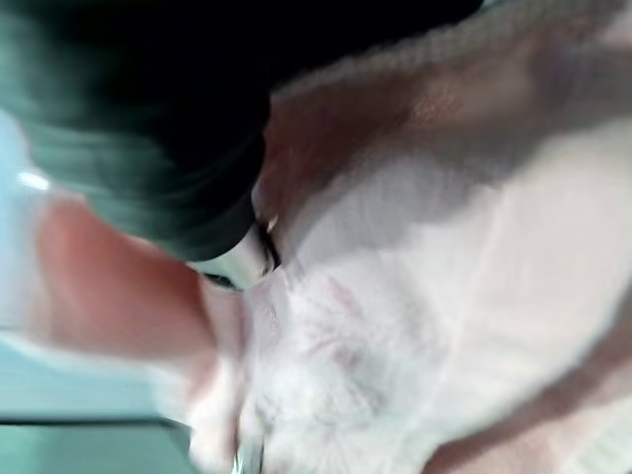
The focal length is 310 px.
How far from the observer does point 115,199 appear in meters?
0.075

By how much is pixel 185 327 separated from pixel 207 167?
13.8 centimetres

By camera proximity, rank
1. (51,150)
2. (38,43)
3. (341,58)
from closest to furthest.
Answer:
(38,43) < (51,150) < (341,58)

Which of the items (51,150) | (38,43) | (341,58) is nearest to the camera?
(38,43)

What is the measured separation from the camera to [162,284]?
6.05 inches

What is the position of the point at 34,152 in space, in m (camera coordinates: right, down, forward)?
(-0.055, -0.020, 0.064)

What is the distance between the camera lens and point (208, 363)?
0.170m

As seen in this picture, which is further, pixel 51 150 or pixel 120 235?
pixel 120 235

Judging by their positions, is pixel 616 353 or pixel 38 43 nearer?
pixel 38 43

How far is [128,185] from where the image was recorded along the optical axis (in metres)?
0.069

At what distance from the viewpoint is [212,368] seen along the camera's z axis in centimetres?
16.8

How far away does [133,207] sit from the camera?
7.6 cm

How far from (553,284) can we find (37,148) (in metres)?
0.153

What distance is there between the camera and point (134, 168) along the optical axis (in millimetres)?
66

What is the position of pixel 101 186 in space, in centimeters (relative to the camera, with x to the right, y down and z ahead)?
(-4.5, -1.5, 7.0)

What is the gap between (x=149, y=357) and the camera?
0.594 feet

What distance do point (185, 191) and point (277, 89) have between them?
0.058 m

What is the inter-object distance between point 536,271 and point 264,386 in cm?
12.3

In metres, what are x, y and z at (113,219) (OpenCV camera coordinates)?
(-0.050, -0.008, 0.084)

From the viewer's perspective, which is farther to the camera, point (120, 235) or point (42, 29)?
point (120, 235)

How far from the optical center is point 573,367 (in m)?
0.116

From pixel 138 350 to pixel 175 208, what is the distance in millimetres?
135

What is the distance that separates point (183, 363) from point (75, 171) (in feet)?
0.436
